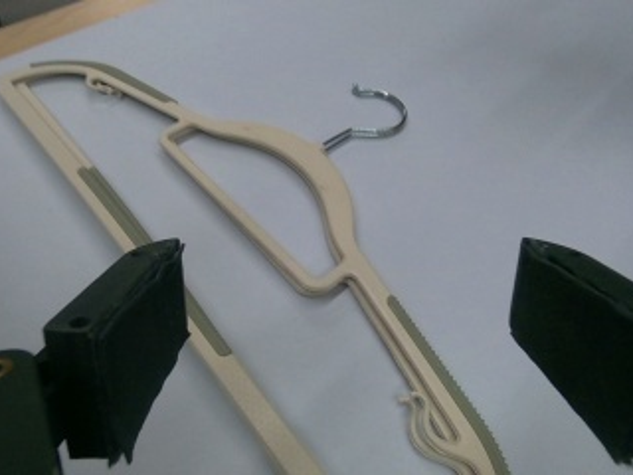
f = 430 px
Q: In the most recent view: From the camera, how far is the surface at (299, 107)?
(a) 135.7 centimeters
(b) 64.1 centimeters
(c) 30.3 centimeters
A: c
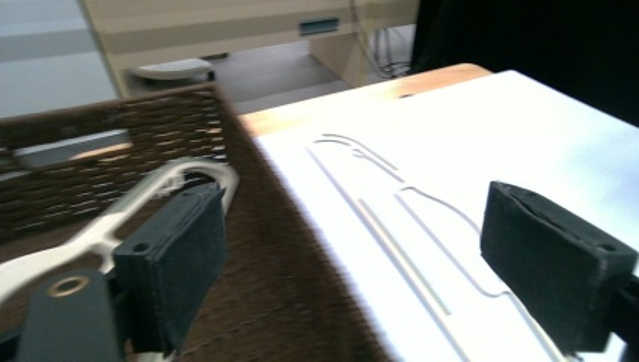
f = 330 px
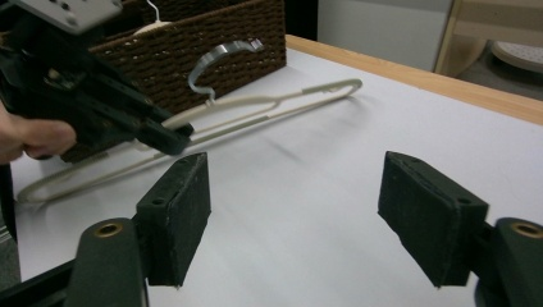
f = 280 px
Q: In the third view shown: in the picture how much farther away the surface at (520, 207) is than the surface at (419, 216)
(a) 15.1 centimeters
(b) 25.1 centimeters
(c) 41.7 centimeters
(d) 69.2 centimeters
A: a
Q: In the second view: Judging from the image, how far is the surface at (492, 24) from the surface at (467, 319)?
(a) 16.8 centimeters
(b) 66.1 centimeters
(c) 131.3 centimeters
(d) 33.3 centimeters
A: c
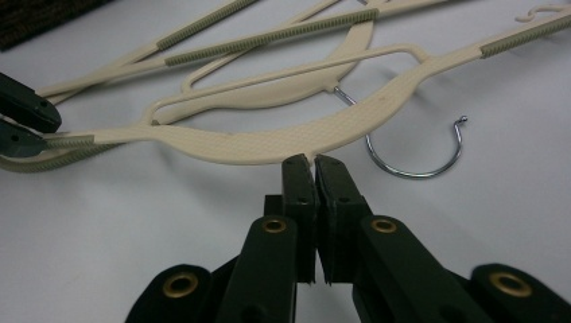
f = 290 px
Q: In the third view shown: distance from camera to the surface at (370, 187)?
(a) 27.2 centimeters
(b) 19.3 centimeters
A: a
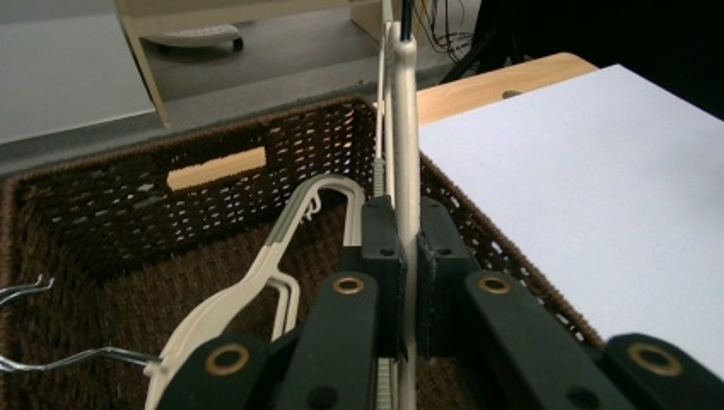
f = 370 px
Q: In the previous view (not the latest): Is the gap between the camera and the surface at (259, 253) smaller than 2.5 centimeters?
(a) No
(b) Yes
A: a
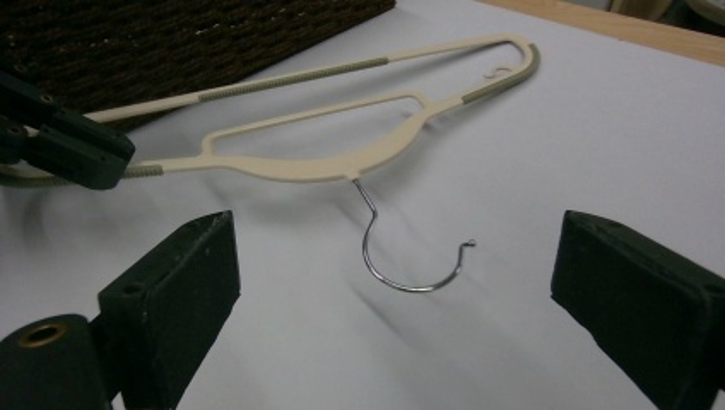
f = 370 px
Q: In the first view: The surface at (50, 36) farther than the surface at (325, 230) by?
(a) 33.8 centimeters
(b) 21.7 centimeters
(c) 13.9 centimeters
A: c
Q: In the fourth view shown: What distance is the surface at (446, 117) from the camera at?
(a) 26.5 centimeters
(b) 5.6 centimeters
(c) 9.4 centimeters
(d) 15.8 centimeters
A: d
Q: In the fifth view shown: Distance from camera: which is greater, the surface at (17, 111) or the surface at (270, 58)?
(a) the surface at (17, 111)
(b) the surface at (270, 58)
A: b
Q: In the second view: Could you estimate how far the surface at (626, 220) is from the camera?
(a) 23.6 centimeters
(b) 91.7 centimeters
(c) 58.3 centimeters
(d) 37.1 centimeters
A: d
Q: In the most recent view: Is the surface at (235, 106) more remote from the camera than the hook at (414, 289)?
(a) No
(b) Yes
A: b
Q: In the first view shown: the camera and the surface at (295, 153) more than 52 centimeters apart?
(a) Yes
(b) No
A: b
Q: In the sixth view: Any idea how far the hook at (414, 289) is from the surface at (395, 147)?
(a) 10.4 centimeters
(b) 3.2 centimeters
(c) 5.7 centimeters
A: a
